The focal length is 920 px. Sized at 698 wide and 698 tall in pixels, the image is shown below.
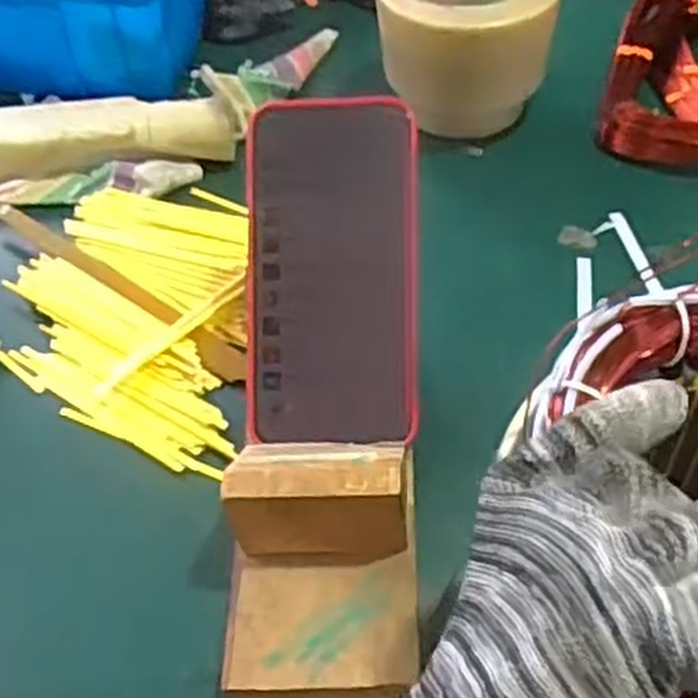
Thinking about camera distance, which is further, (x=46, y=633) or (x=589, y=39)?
(x=589, y=39)

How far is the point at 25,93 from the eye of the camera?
68.0cm

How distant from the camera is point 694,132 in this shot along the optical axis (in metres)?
0.61

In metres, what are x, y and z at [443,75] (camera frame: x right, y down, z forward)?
(0.058, -0.160, 0.580)

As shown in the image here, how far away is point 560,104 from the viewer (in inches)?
25.22

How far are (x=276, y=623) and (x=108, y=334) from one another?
20.3 cm

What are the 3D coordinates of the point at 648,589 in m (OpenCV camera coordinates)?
(0.062, 0.050, 0.183)

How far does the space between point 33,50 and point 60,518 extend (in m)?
0.35

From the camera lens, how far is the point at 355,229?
44.4 centimetres

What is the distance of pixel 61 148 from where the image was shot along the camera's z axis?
23.94 inches

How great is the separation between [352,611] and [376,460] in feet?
0.23

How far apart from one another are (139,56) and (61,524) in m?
0.34

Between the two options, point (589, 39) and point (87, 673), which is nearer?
point (87, 673)

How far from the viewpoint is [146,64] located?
651 mm

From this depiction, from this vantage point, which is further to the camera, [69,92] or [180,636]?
[69,92]

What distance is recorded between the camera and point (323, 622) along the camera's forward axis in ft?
1.28

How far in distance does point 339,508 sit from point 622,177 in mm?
331

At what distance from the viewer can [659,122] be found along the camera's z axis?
1.994ft

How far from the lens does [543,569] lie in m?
0.20

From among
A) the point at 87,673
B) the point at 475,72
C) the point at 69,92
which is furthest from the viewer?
the point at 69,92

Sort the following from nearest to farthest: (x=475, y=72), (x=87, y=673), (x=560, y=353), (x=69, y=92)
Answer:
(x=560, y=353) → (x=87, y=673) → (x=475, y=72) → (x=69, y=92)

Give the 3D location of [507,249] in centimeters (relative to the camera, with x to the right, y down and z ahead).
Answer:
(9.3, -5.6, 55.0)

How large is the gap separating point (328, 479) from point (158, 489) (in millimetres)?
121
